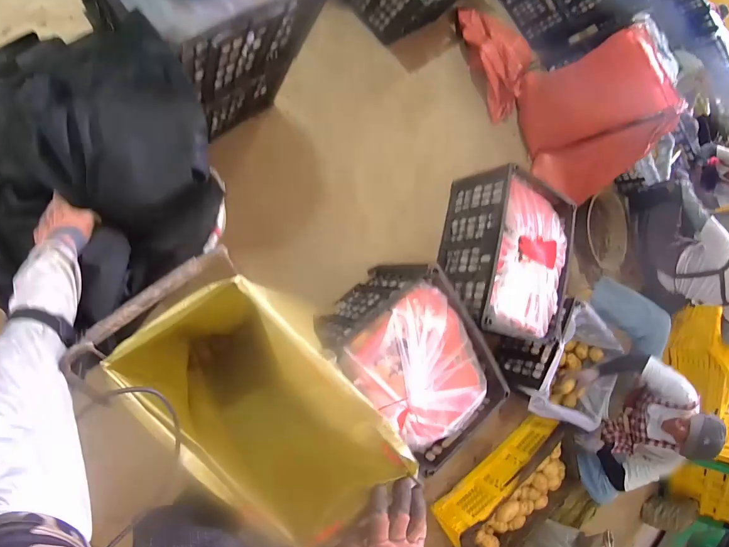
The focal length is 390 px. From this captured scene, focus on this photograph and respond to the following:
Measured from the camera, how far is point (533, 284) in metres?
1.117

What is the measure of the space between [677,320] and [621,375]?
119.3 centimetres

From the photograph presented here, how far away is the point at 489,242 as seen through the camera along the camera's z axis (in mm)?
1081

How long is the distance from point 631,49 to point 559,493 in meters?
1.850

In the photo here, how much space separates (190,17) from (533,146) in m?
1.403

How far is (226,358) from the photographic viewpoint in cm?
91.6

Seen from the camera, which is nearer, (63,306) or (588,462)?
(63,306)

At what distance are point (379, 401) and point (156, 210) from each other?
68.3 cm

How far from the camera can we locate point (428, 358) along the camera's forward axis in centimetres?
94.9

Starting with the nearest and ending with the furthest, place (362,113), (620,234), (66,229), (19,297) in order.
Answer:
(19,297)
(66,229)
(362,113)
(620,234)

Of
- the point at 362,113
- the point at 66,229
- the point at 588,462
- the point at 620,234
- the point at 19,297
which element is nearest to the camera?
the point at 19,297

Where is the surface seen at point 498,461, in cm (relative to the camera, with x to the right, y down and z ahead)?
(56.5, 76.0, 138.2)

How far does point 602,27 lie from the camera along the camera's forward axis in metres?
1.326

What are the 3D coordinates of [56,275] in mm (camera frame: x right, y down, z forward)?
(-340, 4, 331)

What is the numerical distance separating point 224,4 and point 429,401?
0.977 metres

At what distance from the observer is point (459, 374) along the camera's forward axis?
0.994m

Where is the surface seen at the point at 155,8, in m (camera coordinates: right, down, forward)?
(-0.312, -0.416, 0.432)

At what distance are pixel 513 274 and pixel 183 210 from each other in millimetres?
920

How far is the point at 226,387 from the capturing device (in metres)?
0.802

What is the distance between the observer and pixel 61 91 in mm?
388

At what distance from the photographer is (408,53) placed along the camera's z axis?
49.30 inches

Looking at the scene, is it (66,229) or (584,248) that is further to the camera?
(584,248)
